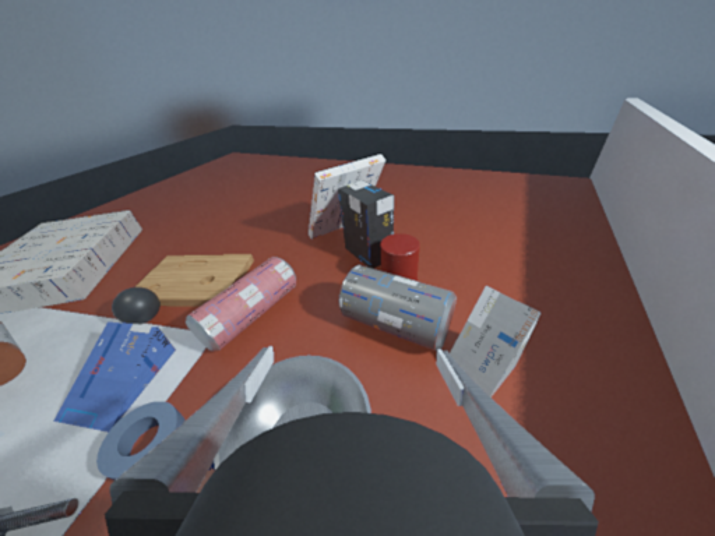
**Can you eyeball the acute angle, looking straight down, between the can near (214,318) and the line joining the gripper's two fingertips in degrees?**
57

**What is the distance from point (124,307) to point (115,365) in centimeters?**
7.7

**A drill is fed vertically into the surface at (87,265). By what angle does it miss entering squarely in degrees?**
89

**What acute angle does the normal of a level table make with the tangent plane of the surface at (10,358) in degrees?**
0

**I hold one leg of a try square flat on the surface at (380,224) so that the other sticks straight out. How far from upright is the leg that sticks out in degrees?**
90

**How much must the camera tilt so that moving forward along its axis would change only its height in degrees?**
52

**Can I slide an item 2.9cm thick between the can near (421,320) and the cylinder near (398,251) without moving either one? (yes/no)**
no

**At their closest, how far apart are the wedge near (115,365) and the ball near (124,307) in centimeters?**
1.7

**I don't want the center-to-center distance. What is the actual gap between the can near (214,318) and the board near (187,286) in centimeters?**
2.5

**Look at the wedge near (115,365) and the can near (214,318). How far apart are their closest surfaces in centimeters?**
2.5

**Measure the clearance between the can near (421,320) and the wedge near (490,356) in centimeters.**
1.0

